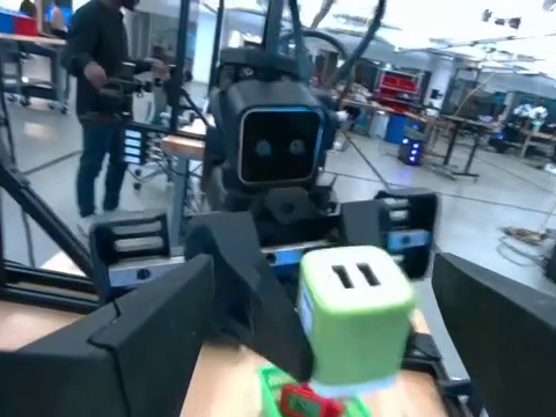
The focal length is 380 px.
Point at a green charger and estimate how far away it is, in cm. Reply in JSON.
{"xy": [357, 297], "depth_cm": 11.1}
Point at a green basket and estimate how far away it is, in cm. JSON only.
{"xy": [269, 388], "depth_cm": 49.5}
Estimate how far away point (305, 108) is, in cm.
19.3
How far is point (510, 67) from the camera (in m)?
4.924
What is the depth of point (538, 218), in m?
4.433
